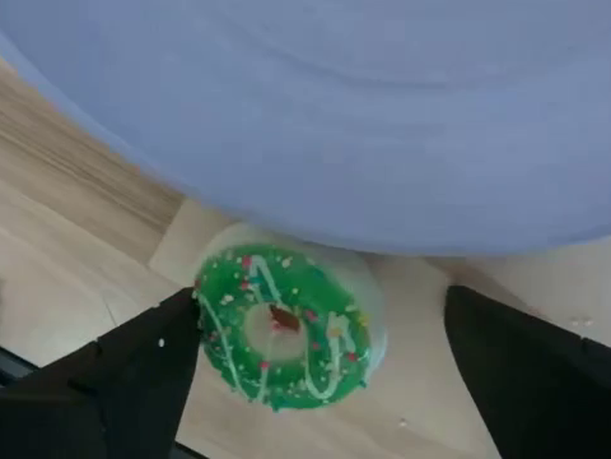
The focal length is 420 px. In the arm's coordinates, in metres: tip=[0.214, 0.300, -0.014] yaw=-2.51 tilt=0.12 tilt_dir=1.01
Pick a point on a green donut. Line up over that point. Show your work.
Green donut: at (281, 328)
Going straight down, the gripper lands at: (323, 303)
Offset right in the image ≈ -0.009 m
Offset up in the image ≈ 0.001 m
Image right, in the arm's axes = (cos(yaw), sin(yaw)) = (cos(-2.51), sin(-2.51)) = (-0.807, -0.590)
Image up, in the arm's axes = (-sin(yaw), cos(yaw)) = (0.590, -0.807)
Move = offset right · image right + offset up · image up = -0.009 · (-0.807, -0.590) + 0.001 · (0.590, -0.807) = (0.008, 0.005) m
Target = tip + move = (0.214, 0.300) + (0.008, 0.005) = (0.222, 0.305) m
Length of the move = √(0.008² + 0.005²) = 0.009 m
Lined up before moving (within 0.02 m)? 0.009 < 0.02, so yes
